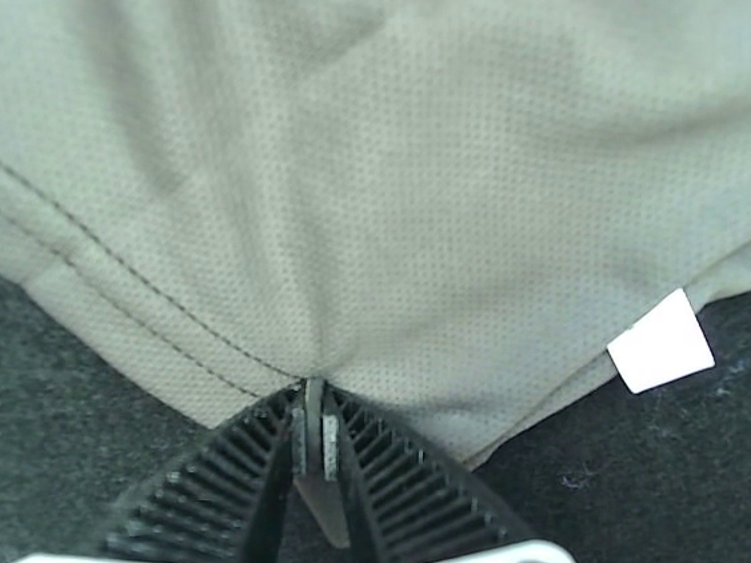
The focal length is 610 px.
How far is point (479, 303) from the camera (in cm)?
11.8
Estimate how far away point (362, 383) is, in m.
0.122
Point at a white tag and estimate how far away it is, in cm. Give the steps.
Position in the image: (663, 343)
Endpoints: (615, 364), (700, 326)
Span in the image = √((700 - 615)² + (364 - 326)²) = 93 px
Physical span ≈ 1.8 cm
Distance = focal length × physical span / span in the image = 610 × 1.8 / 93 = 11.8 cm
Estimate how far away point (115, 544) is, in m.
0.076
